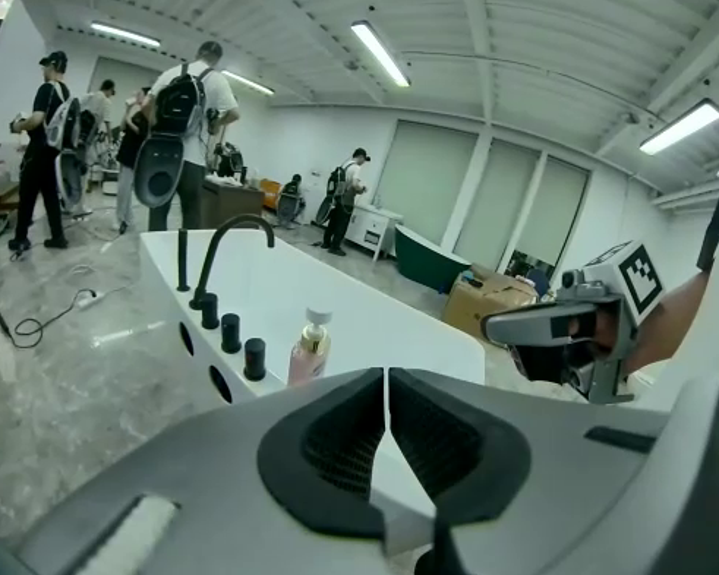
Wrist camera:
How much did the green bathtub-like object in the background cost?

I can't tell from the photo what it cost.

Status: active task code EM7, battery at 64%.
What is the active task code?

The active task code is EM7.

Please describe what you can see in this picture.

A gripper with black fingertips points toward a white bathtub with black fixtures and a pump bottle, in a bright room where several people wearing backpacks stand in the background.

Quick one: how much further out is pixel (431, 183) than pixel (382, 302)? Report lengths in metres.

2.36

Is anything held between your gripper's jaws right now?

No, my gripper's jaws are closed together with nothing visible between them.

